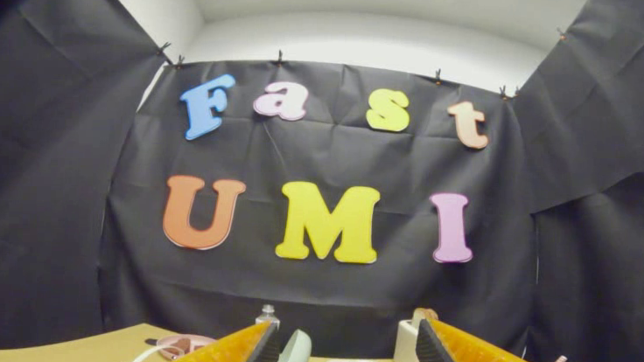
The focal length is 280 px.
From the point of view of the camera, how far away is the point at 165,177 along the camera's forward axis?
99.7cm

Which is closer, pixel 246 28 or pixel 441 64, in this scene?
pixel 441 64

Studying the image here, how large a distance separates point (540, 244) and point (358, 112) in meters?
0.958

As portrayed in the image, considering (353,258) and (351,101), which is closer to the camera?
(353,258)

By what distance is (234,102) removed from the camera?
1.143 metres

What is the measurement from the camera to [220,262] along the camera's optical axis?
34.71 inches

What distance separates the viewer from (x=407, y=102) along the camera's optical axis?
3.792ft

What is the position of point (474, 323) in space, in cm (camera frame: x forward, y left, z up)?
(77.2, -54.0, -57.7)

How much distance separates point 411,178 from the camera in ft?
3.337

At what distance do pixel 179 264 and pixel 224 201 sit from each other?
0.309m

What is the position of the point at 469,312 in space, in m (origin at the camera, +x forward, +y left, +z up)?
(0.799, -0.521, -0.530)

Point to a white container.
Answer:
(409,351)

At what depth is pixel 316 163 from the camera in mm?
1034

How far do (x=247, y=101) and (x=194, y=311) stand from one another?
0.964 meters

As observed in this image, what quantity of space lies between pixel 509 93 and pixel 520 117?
278 mm

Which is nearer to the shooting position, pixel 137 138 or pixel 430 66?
pixel 137 138

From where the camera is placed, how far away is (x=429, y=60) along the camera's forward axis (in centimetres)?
133.4

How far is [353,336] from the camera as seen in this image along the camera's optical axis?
2.577ft
